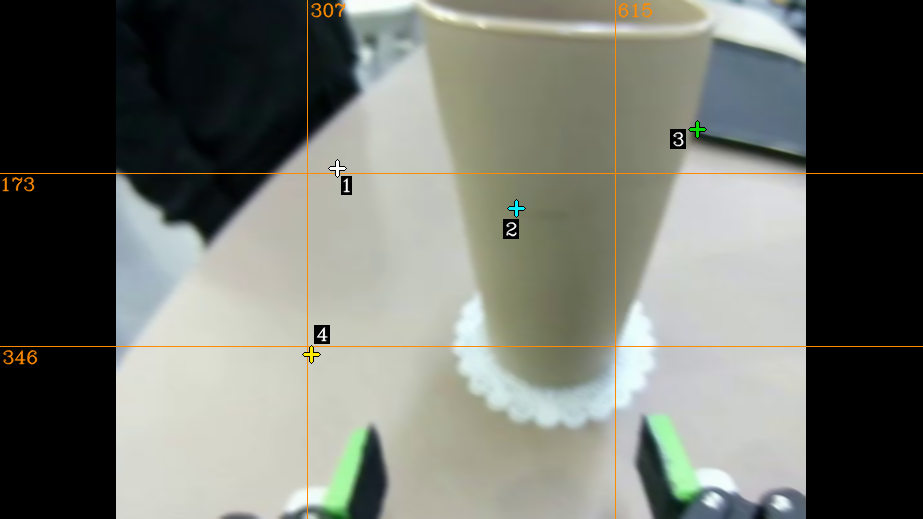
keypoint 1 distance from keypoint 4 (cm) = 18
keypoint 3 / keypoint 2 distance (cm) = 30
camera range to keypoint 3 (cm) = 35
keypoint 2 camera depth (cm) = 13
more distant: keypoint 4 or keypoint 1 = keypoint 1
